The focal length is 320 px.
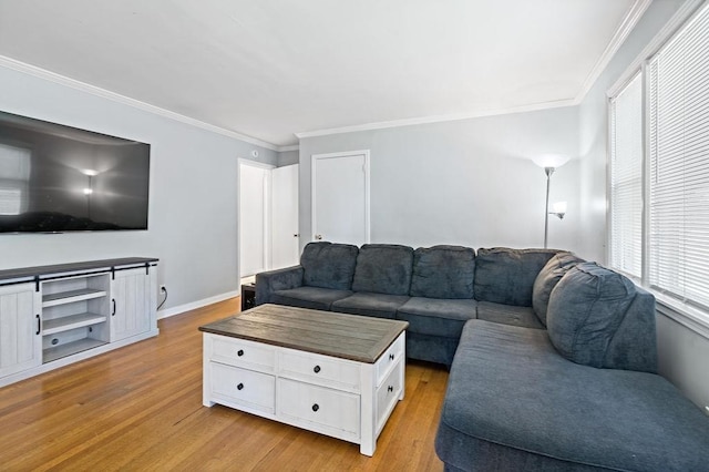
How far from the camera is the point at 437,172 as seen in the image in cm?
405

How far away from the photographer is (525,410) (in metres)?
1.16

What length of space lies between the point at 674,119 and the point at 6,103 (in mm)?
4498

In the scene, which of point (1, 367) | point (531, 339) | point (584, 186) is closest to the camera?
point (531, 339)

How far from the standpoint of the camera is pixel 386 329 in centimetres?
202

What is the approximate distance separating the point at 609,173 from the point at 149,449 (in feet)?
11.4

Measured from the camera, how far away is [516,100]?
11.4ft

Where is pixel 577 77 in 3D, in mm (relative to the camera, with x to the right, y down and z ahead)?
(2039, -1452, 2965)

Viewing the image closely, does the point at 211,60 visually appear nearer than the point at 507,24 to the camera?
No

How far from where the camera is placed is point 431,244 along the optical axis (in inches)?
161

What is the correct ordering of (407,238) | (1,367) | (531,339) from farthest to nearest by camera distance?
(407,238)
(1,367)
(531,339)

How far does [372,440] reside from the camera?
63.7 inches

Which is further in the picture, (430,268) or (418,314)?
(430,268)

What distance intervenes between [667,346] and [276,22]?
2.91 m

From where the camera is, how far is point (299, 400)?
5.81 feet

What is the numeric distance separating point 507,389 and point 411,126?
3.48 m

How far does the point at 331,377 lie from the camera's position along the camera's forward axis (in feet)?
5.56

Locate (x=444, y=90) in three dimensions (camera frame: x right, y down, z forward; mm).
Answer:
(904, -1458, 3250)

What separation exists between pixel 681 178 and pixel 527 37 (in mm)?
1419

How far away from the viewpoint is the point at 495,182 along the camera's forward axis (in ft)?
12.5

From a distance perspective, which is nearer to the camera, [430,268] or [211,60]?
[211,60]

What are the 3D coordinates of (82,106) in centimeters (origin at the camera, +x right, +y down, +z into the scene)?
(-257, -122, 307)

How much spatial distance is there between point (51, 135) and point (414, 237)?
12.3ft
